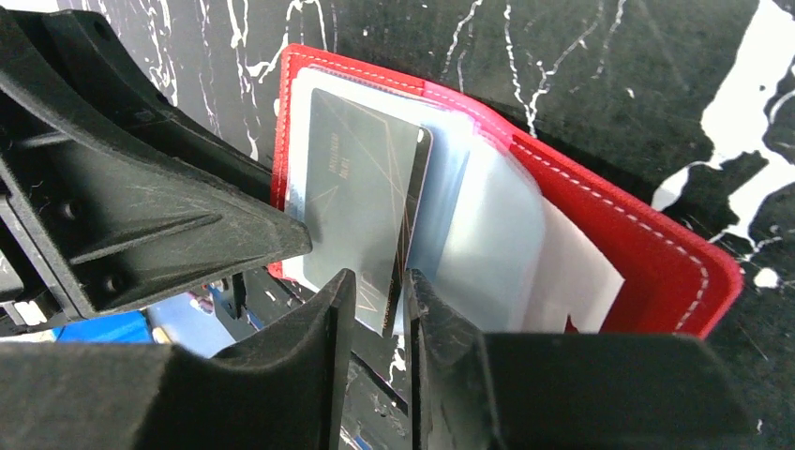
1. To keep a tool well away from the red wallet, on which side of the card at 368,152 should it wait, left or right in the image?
left
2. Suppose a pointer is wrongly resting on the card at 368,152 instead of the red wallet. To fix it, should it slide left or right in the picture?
right
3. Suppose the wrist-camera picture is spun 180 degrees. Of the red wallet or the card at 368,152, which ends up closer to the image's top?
the red wallet
